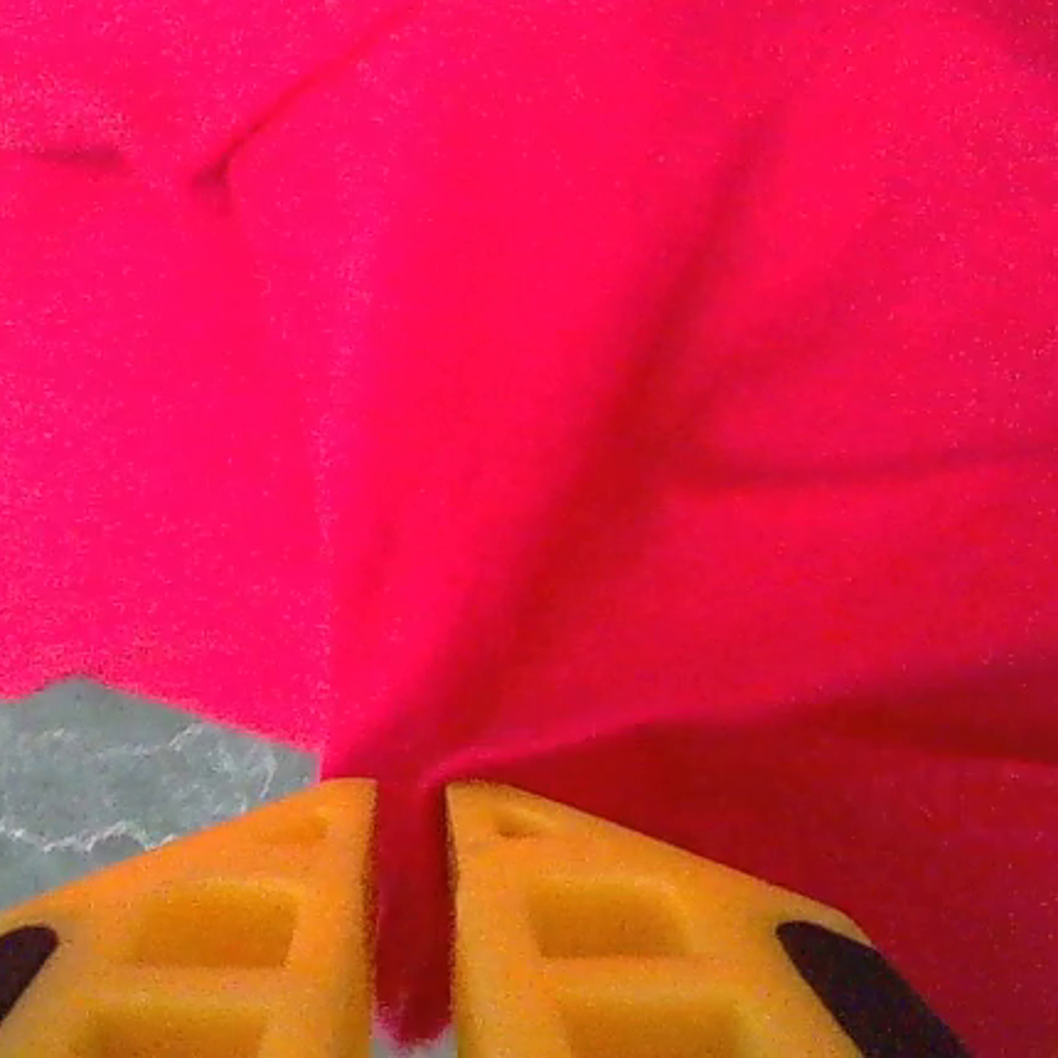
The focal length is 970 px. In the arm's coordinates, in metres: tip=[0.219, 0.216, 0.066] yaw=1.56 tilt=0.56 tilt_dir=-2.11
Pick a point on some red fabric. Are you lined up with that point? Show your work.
Red fabric: at (572, 338)
Going straight down, the gripper lands at: (474, 758)
Error right in the image ~ 0.007 m
Error up in the image ~ 0.046 m
Image right, in the arm's axes = (cos(yaw), sin(yaw)) = (cos(1.56), sin(1.56)) = (0.011, 1.000)
Image up, in the arm's axes = (-sin(yaw), cos(yaw)) = (-1.000, 0.011)
Move = error right * image right + error up * image up = 0.007 * (0.011, 1.000) + 0.046 * (-1.000, 0.011) = (-0.046, 0.008) m
New position = tip + move = (0.219, 0.216) + (-0.046, 0.008) = (0.173, 0.224) m
Length of the move = sqrt((-0.046)**2 + 0.008**2) = 0.047 m
Lined up (within 0.02 m)? 0.047 >= 0.02, so no
